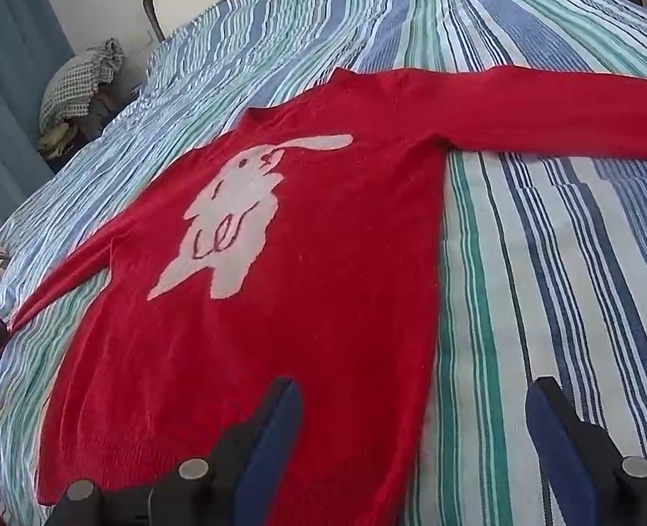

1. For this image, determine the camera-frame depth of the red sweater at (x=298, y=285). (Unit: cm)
25.0 cm.
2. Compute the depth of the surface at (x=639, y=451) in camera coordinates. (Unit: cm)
11.0 cm.
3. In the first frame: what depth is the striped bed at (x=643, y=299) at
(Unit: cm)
14.8 cm.
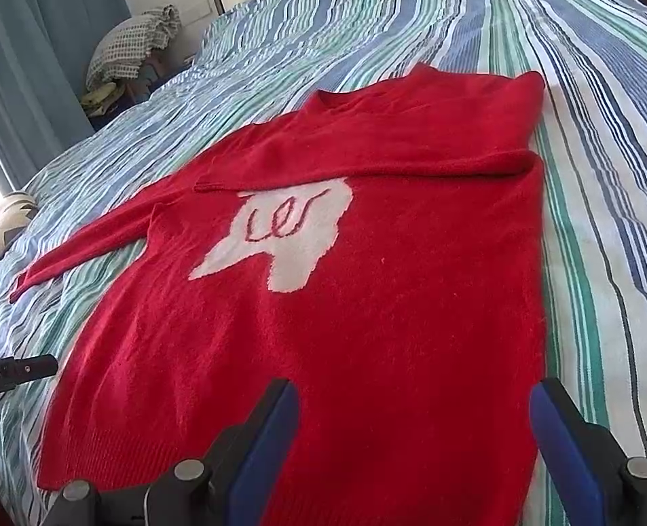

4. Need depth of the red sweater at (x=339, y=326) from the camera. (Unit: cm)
20.9 cm.
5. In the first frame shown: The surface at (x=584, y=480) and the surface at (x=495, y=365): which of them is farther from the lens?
The surface at (x=495, y=365).
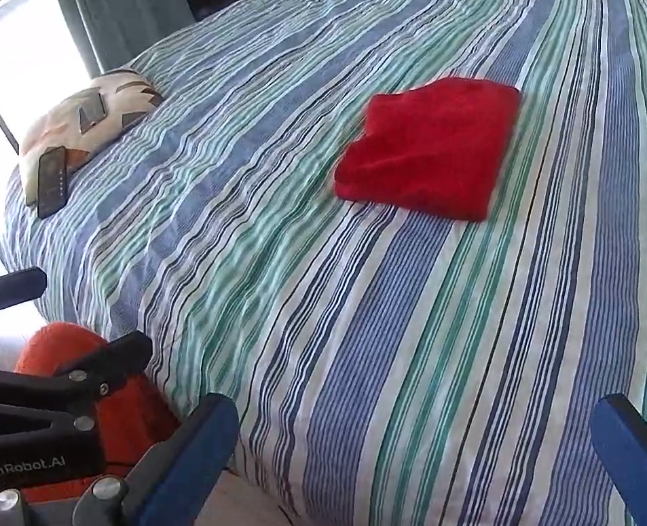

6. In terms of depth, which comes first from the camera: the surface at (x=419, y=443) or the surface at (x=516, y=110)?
The surface at (x=419, y=443).
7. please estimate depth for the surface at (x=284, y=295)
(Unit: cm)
41.7 cm.
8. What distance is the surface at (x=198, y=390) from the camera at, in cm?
40.6 cm.
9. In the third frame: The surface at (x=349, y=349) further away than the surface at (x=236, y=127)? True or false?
False.
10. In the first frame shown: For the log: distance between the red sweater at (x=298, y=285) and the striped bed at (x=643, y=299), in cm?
18.9 cm.
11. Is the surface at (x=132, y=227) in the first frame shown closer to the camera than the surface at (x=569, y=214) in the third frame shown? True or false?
False.
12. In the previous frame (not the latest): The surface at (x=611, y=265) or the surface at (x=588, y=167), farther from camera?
The surface at (x=588, y=167).
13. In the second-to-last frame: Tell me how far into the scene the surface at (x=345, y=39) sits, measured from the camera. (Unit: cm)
97.3 cm.
